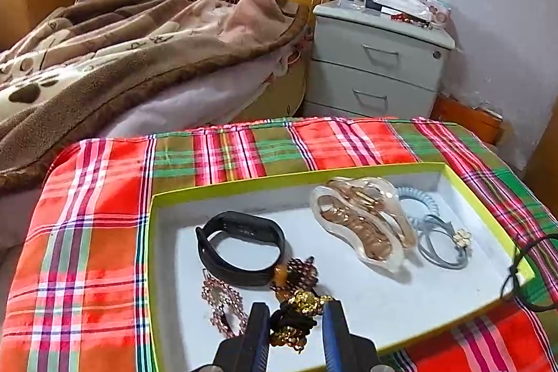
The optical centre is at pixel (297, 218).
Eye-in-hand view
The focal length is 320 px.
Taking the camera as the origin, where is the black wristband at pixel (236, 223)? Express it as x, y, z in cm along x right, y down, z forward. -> (-4.3, -0.3, 23.5)
